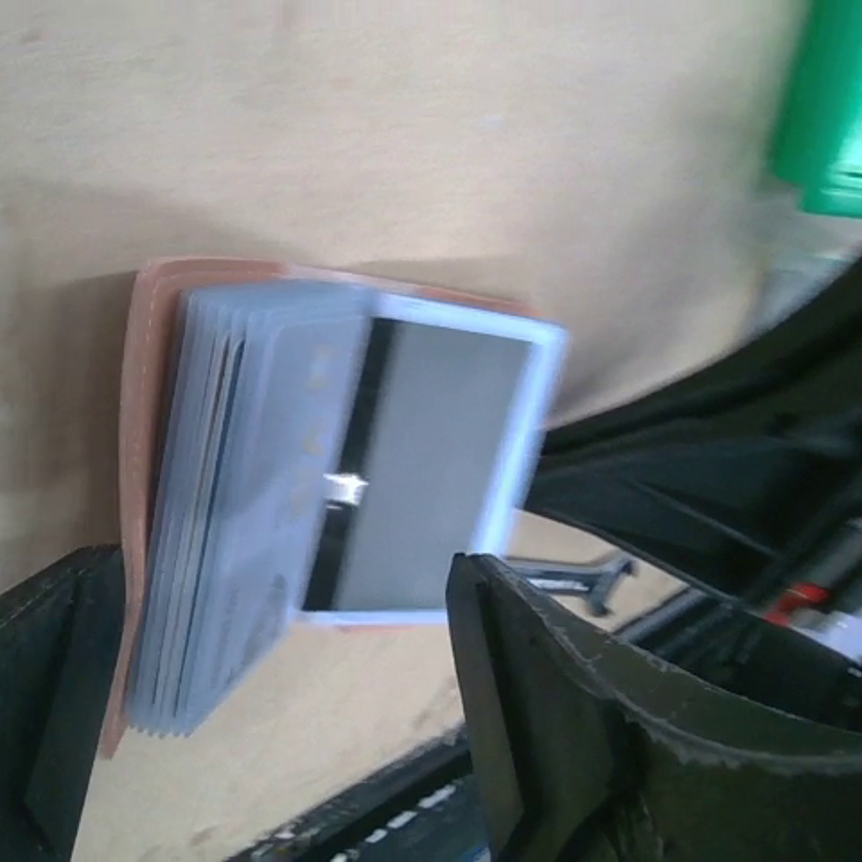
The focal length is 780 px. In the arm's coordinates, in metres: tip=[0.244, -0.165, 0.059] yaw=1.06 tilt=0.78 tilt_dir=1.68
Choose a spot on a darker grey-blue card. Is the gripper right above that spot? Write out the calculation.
Darker grey-blue card: at (435, 458)
Going straight down, the gripper lands at: (240, 527)
Error right in the picture ≈ 0.074 m
Error up in the picture ≈ -0.011 m (measured parallel to the ground, though from here the point appears above the landing spot)
Picture right, in the arm's axes = (cos(yaw), sin(yaw)) = (cos(1.06), sin(1.06)) = (0.489, 0.872)
Picture up, in the arm's axes = (-sin(yaw), cos(yaw)) = (-0.872, 0.489)
Move = error right × picture right + error up × picture up = 0.074 × (0.489, 0.872) + (-0.011) × (-0.872, 0.489) = (0.046, 0.059) m
Target = tip + move = (0.244, -0.165) + (0.046, 0.059) = (0.290, -0.106) m
Length of the move = √(0.046² + 0.059²) = 0.075 m
Lined up (within 0.02 m)? 0.075 ≥ 0.02, so no
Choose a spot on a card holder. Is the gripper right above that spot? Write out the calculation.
Card holder: at (137, 451)
Going straight down, the gripper lands at: (240, 527)
Error right in the picture ≈ -0.015 m
Error up in the picture ≈ 0.017 m
Picture right, in the arm's axes = (cos(yaw), sin(yaw)) = (cos(1.06), sin(1.06)) = (0.489, 0.872)
Picture up, in the arm's axes = (-sin(yaw), cos(yaw)) = (-0.872, 0.489)
Move = error right × picture right + error up × picture up = -0.015 × (0.489, 0.872) + 0.017 × (-0.872, 0.489) = (-0.022, -0.005) m
Target = tip + move = (0.244, -0.165) + (-0.022, -0.005) = (0.222, -0.170) m
Length of the move = √((-0.022)² + (-0.005)²) = 0.023 m
Lined up (within 0.02 m)? 0.023 ≥ 0.02, so no
